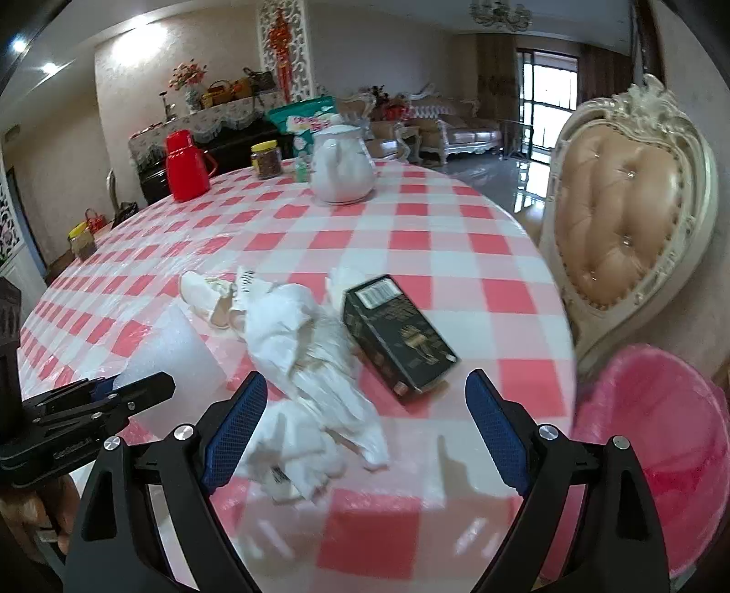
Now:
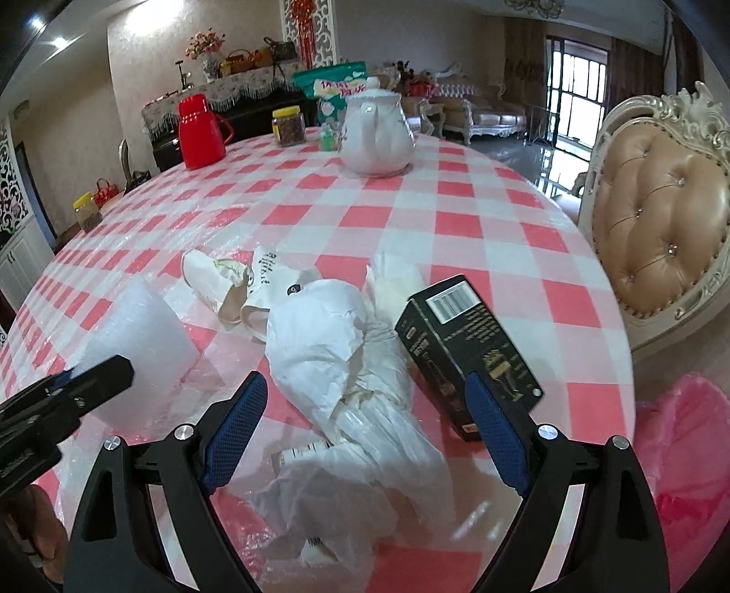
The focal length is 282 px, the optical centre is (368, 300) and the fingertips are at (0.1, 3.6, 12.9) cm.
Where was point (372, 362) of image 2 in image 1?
[320, 339]
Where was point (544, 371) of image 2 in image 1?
[476, 351]
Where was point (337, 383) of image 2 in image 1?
[291, 349]
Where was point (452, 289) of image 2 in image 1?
[377, 284]
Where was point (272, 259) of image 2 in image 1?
[251, 275]
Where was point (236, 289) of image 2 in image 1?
[223, 300]
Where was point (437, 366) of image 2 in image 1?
[369, 342]
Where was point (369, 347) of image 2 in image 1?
[318, 330]
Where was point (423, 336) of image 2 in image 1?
[357, 320]
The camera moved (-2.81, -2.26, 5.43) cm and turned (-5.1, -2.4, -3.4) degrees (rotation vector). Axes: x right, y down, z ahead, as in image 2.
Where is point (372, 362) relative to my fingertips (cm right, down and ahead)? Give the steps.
Match in image 1: (320, 339)
Lens distortion: small
Without the rotation = (320, 339) rotated by (5.1, 2.4, 3.4) degrees = (331, 311)
Parallax in y = 311 - 362 = -51 px
Pixels from centre = 311 - 300 = 11 px
Depth = (focal length · move down - pixels from centre · move ahead) / parallax = (282 · (-2.26) - 11 · 5.43) / (-51) = (-637.32 - 59.73) / (-51) = -697.05 / (-51) = 13.7 cm
Right of the camera = (x - centre x) · depth / focal length = (372 - 368) · 13.7 / 282 = 0.2 cm
Down from the camera = (y - centre y) · depth / focal length = (362 - 300) · 13.7 / 282 = 3.0 cm
Offset = (right, down, depth) - fingertips = (0.2, 3.0, 13.7) - (0.1, 3.6, 12.9) = (0.1, -0.6, 0.8) cm
Between the fingers? maybe
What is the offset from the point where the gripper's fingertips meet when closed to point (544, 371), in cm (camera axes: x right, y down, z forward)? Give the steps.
Match in image 1: (476, 351)
Lens distortion: too large to triangulate
Depth ≈ 17.1 cm
Right of the camera ≈ 12.9 cm
Down from the camera ≈ 5.1 cm
Offset = (right, down, depth) - fingertips = (12.9, 5.1, 17.1) - (0.1, 3.6, 12.9) = (12.8, 1.5, 4.2) cm
Between the fingers? no
